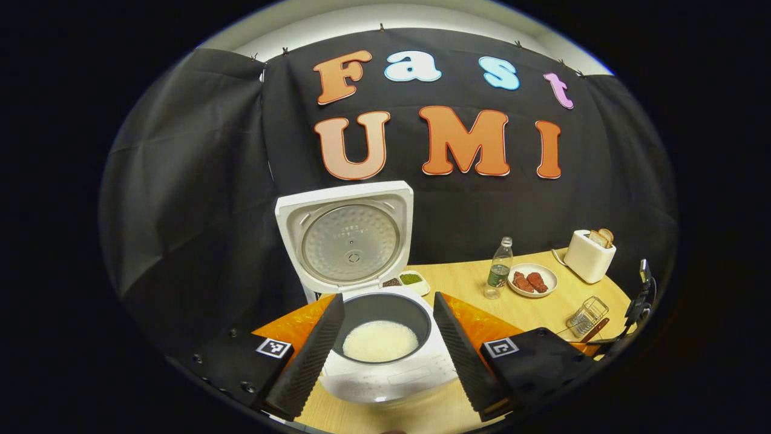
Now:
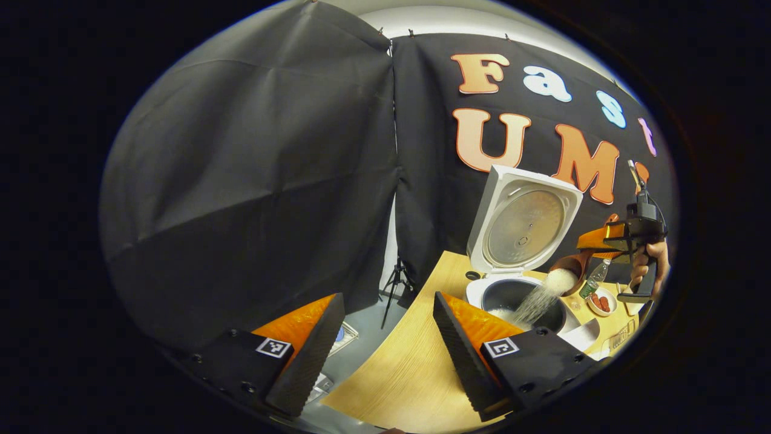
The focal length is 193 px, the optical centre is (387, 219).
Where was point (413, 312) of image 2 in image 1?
hidden
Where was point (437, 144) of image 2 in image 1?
[310, 162]
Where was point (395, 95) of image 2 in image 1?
[263, 123]
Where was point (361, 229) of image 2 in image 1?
[257, 263]
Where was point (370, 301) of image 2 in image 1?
hidden
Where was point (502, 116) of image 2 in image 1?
[360, 118]
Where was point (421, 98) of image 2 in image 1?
[285, 121]
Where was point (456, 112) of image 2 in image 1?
[317, 126]
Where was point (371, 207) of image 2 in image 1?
[259, 240]
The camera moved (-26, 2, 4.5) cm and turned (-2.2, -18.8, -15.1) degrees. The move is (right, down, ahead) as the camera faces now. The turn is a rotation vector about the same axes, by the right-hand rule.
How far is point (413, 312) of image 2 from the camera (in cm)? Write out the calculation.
Same point in image 1: hidden, so can't triangulate
Depth ≈ 50.0 cm
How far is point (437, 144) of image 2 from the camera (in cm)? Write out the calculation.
Same point in image 1: (310, 162)
Lens distortion: too large to triangulate
Depth ≈ 90.0 cm
